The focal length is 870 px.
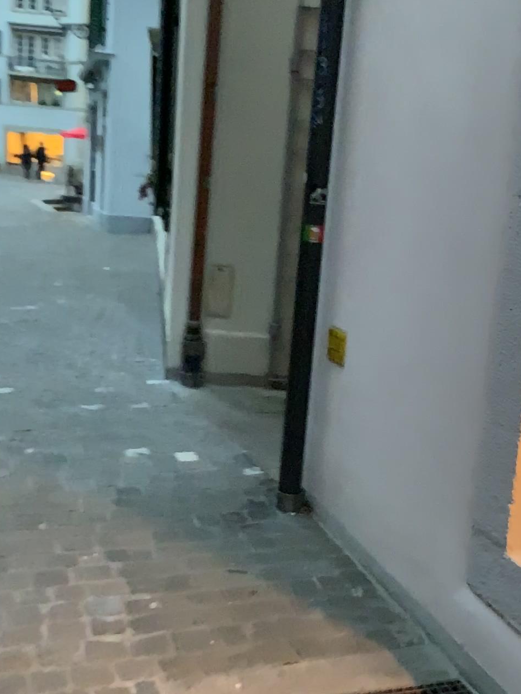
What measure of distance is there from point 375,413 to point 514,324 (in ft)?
2.69

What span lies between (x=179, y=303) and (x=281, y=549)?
2220 mm

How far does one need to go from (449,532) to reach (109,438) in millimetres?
1972

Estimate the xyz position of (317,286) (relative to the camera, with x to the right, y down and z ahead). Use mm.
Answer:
(211, -220, 3163)

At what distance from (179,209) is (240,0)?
1.19 metres

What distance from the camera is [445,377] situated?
7.98 feet

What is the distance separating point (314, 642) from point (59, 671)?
0.68m

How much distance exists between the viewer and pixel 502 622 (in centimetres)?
216

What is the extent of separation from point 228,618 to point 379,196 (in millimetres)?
1401

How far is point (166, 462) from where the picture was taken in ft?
12.2

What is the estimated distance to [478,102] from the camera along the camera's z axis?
2.28 meters

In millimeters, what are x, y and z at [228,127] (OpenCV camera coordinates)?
(-180, -1220, 4765)

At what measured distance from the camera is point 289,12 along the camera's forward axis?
4675mm

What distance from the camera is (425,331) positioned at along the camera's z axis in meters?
2.54

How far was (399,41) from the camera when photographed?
106 inches

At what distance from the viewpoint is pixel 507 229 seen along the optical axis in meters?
2.15

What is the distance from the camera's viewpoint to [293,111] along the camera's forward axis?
4780mm

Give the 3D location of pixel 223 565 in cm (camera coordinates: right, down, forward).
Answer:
(-12, 71, 284)
